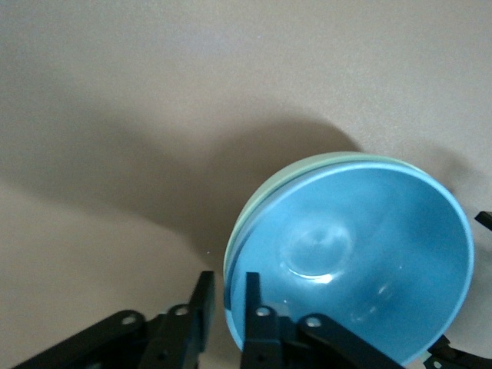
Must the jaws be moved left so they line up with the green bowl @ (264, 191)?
No
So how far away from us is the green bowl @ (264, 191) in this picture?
The depth is 0.140 metres.
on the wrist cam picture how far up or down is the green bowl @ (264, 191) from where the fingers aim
About 0.062 metres up.
